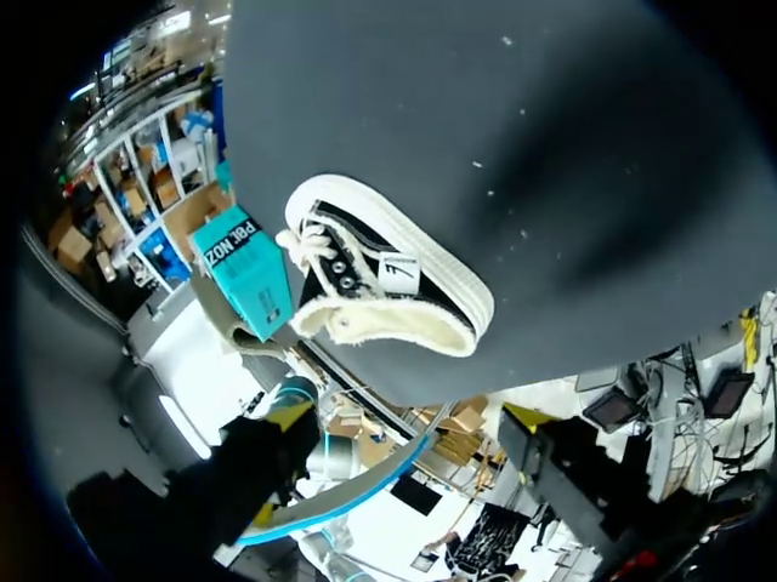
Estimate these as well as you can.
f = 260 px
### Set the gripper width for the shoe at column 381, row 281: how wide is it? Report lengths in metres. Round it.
approx. 0.13 metres

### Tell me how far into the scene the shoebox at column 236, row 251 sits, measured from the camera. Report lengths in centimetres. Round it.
approx. 46 centimetres

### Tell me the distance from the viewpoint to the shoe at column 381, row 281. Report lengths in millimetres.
approx. 206 millimetres

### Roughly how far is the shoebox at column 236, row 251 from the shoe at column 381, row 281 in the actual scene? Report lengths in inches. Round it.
approx. 17 inches

